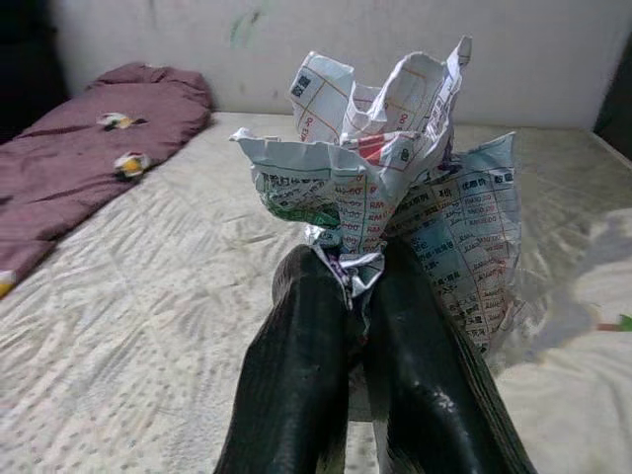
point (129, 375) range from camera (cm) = 50
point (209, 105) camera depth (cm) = 133
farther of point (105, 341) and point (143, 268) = point (143, 268)
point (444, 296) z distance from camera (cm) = 10
